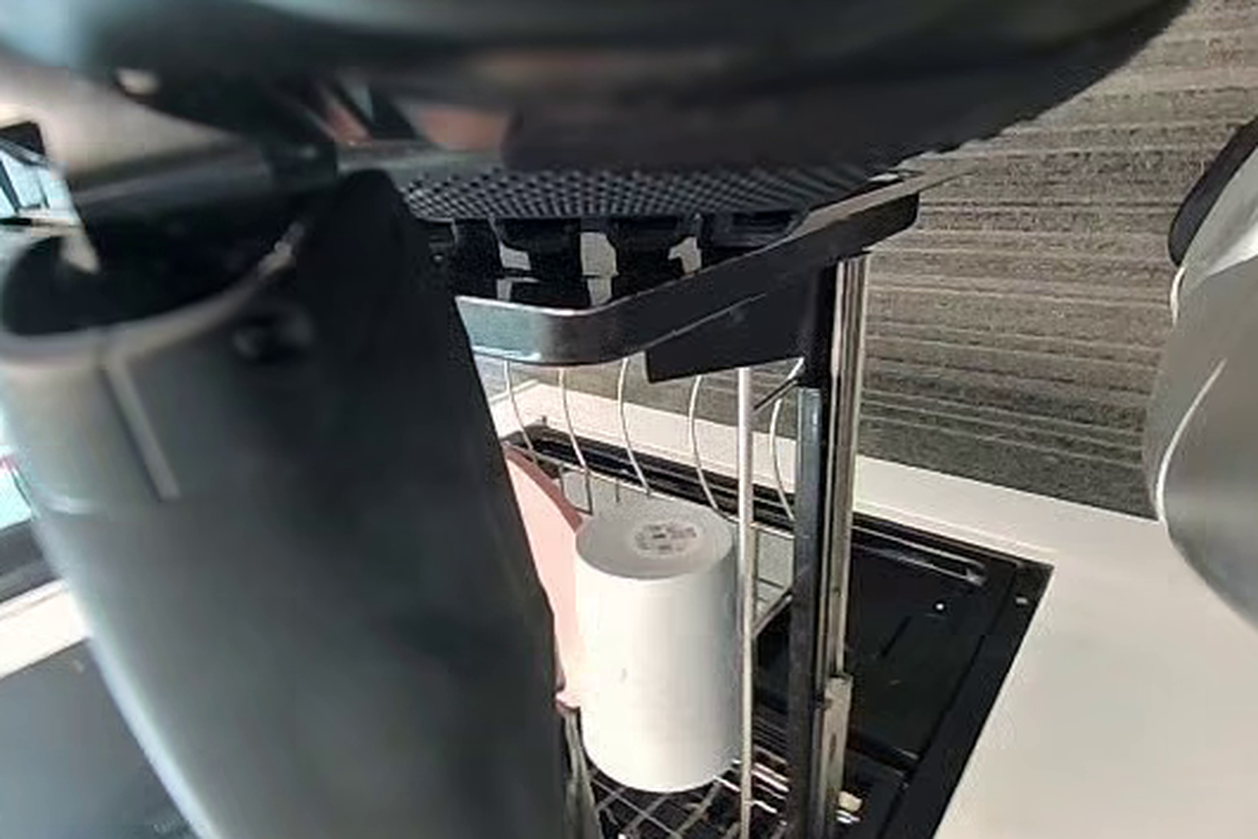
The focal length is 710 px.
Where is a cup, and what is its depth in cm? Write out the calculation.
Pixel: (659, 648)
Edges: (656, 495), (662, 792)
Apparent size = √((662 − 656)² + (792 − 495)²) = 297 px
Actual size ≈ 13.5 cm
Distance = focal length × actual size / apparent size = 710 × 13.5 / 297 = 32.3 cm
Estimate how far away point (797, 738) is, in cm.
31.1
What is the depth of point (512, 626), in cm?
6.7
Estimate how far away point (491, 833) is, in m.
0.065
